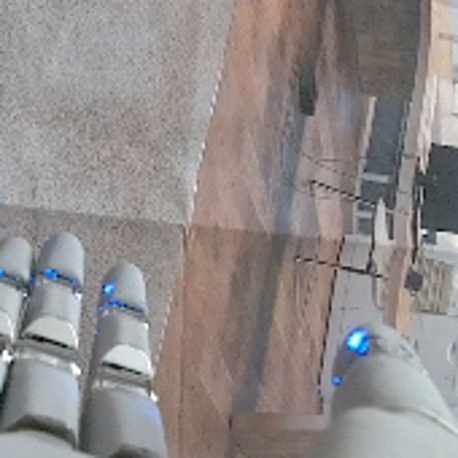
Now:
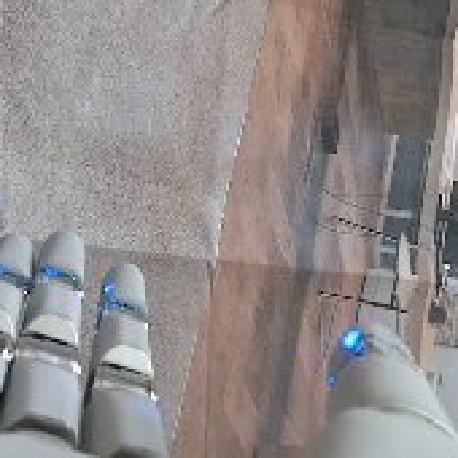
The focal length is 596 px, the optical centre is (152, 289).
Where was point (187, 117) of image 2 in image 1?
[159, 76]
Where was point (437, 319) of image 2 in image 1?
[414, 284]
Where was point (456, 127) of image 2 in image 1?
[434, 89]
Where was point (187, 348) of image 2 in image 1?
[159, 317]
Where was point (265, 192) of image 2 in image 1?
[240, 155]
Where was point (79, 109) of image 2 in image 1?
[47, 67]
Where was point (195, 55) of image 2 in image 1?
[167, 12]
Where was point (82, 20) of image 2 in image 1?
out of view
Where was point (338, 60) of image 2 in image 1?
[314, 19]
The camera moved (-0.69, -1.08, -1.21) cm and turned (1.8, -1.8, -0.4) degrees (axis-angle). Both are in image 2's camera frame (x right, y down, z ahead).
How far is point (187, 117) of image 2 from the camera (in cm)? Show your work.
In image 1: (159, 76)
Lens distortion: small, but non-square pixels can throw off triangulation
Depth ≈ 51.7 cm
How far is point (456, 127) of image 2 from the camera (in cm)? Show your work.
In image 1: (434, 89)
Lens distortion: small, but non-square pixels can throw off triangulation
Depth ≈ 57.3 cm
